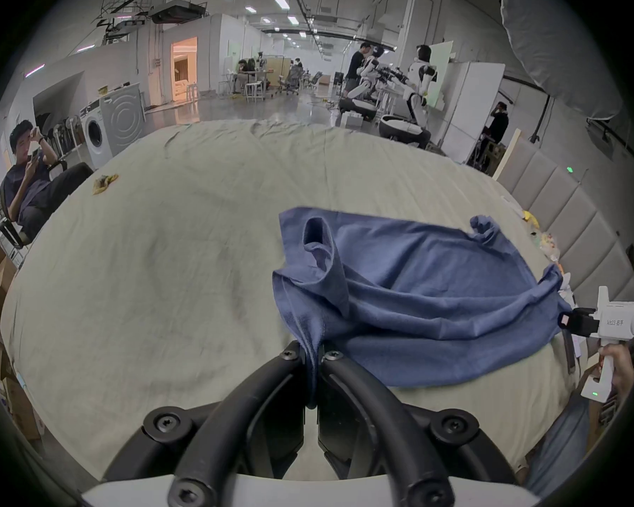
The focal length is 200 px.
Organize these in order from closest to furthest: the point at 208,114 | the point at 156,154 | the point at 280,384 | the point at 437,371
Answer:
1. the point at 280,384
2. the point at 437,371
3. the point at 156,154
4. the point at 208,114

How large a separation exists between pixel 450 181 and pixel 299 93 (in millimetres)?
5897

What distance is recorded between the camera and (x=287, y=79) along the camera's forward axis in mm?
4373

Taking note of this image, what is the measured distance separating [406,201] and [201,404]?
0.520 meters

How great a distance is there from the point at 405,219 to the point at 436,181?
1.126 ft

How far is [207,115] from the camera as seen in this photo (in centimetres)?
279.4

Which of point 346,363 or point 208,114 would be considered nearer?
point 346,363

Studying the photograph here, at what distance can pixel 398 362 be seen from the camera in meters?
0.183

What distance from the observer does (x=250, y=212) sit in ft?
1.077

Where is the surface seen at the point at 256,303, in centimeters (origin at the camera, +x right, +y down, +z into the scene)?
(-7.2, 5.9, 22.6)

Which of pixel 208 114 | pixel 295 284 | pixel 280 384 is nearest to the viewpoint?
pixel 280 384

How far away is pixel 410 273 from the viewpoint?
0.280 m

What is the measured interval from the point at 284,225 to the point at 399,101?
4.089 meters

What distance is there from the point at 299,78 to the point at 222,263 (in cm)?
676.2

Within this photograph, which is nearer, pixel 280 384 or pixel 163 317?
pixel 280 384

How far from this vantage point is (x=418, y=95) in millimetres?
1835

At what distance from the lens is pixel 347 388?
0.066 meters

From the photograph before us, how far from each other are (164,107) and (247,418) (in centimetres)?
693.3

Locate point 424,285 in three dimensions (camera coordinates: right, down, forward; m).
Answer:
(0.160, 0.047, 0.270)

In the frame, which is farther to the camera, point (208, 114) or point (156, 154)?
point (208, 114)

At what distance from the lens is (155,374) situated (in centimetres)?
14.4

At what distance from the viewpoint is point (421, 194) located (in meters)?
0.485

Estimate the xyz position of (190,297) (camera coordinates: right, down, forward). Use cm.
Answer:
(-15.7, 5.5, 21.4)
